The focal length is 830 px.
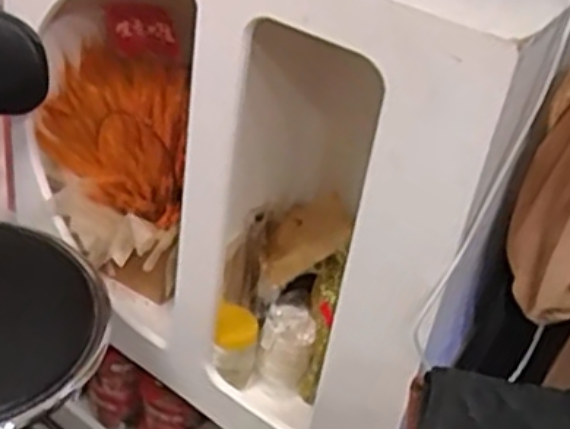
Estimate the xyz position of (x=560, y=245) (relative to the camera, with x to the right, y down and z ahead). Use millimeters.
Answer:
(252, 26, 812)

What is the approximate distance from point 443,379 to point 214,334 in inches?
23.59

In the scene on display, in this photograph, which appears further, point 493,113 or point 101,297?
point 101,297

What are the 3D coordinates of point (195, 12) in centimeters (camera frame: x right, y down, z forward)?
(-9.9, -22.2, 89.9)

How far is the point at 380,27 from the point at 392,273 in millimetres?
264

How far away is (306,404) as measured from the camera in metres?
1.223

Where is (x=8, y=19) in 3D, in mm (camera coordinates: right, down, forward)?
(-369, -259, 1065)

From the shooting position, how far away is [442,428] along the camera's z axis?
1.904 feet

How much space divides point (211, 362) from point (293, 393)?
13.0 centimetres

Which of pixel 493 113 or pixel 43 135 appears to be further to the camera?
pixel 43 135

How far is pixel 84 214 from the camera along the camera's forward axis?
1.205 m

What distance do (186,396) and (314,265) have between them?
0.270 meters

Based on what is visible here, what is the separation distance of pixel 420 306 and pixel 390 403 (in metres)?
0.164

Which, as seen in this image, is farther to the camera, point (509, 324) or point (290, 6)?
point (509, 324)

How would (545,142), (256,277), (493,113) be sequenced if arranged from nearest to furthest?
(493,113) < (545,142) < (256,277)

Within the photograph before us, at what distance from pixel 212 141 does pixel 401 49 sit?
0.309m

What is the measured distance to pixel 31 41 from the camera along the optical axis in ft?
3.553

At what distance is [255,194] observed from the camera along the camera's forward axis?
1.282 metres

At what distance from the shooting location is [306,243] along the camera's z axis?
3.785 feet

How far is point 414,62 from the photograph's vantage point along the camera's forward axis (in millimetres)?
766

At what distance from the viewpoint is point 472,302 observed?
104.3 cm

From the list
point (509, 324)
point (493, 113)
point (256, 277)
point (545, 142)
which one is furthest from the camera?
point (256, 277)

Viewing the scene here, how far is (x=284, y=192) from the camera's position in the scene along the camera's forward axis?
1.262 metres
